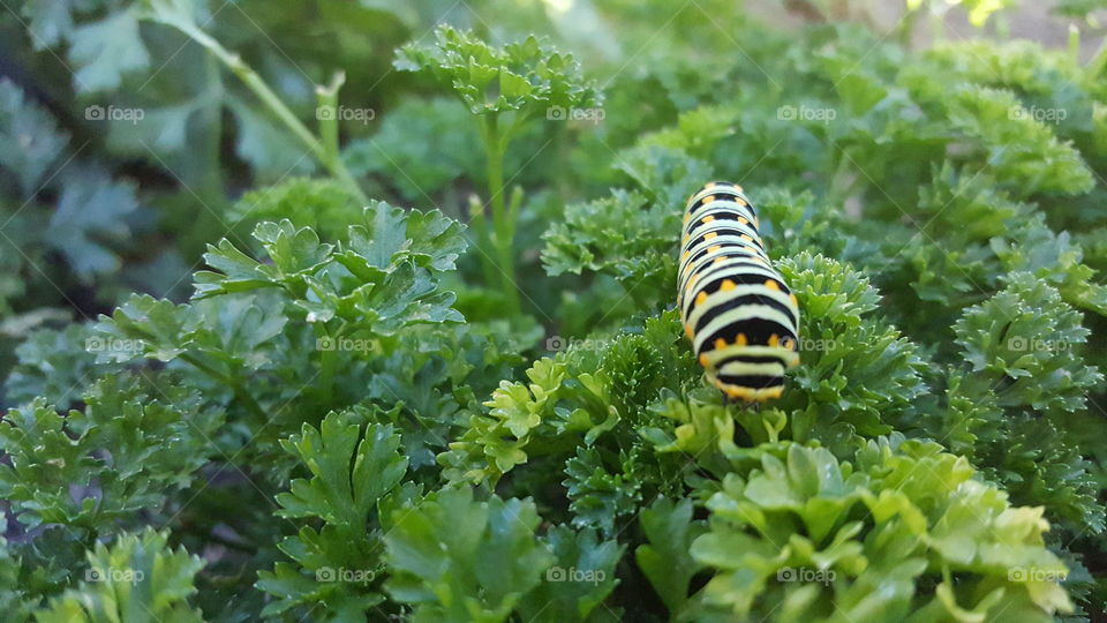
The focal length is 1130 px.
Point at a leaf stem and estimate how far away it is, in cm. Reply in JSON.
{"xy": [276, 104], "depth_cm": 15.5}
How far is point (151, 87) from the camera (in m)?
0.170
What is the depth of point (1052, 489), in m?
0.115
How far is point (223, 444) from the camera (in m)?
0.129
